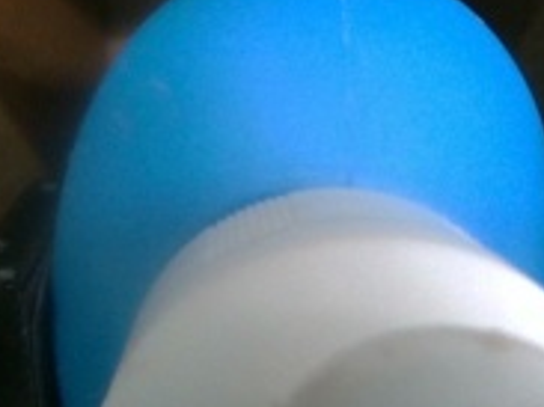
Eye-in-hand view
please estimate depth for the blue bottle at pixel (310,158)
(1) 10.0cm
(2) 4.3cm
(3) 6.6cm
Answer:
3
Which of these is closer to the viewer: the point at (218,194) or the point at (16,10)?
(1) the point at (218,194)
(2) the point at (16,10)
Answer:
1
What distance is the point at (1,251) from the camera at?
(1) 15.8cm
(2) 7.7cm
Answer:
2
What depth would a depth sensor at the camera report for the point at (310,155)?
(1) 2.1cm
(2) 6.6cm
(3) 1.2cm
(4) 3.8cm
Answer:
2
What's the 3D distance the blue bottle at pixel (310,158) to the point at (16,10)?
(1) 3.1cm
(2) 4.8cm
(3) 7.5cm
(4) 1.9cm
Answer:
3
